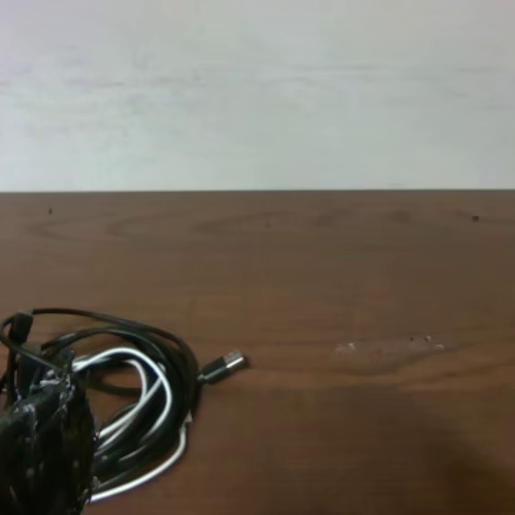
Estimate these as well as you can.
The side-to-side move that centers the gripper on the small plug at (x=225, y=365) is 0.065 meters to the left.
